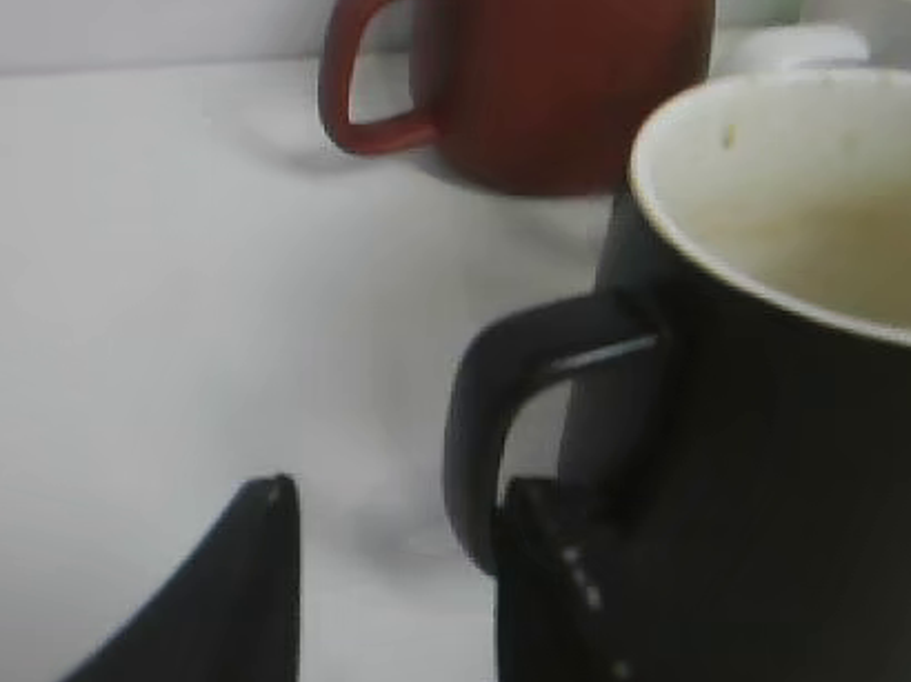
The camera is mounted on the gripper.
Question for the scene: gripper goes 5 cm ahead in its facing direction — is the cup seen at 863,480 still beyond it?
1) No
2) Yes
1
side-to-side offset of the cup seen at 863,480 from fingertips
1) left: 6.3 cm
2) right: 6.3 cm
2
